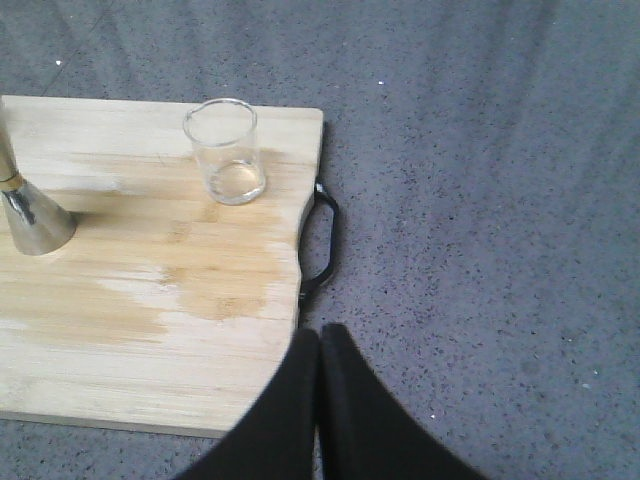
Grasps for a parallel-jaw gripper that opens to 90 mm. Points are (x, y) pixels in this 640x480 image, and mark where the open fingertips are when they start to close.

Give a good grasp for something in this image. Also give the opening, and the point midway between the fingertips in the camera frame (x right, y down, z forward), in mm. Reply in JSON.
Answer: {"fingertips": [[177, 163], [276, 144]], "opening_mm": 70, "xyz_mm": [-68, -54, 349]}

